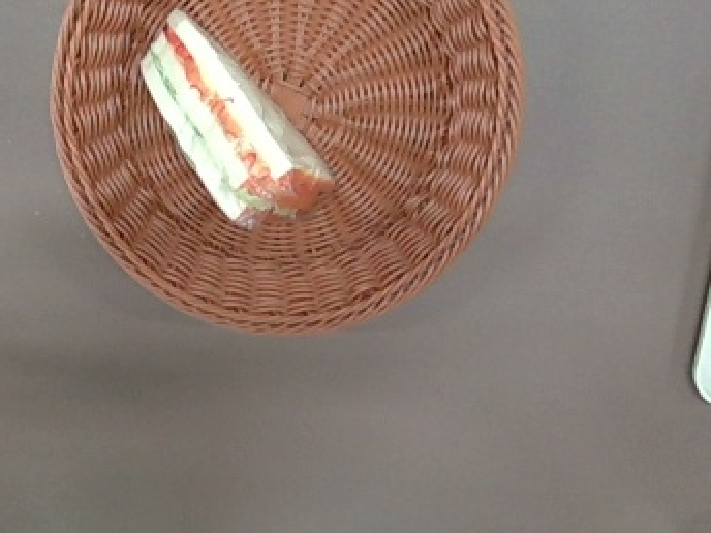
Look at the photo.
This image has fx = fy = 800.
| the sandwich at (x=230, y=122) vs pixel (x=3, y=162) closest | the sandwich at (x=230, y=122) |
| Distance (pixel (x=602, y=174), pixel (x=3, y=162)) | 16.6 inches |
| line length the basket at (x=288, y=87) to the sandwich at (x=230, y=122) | 3.4 inches |
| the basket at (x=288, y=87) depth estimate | 21.1 inches |
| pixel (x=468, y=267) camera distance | 23.7 inches |
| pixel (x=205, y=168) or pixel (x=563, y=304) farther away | pixel (x=563, y=304) |
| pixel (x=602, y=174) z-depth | 23.4 inches |
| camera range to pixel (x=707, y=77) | 22.9 inches |
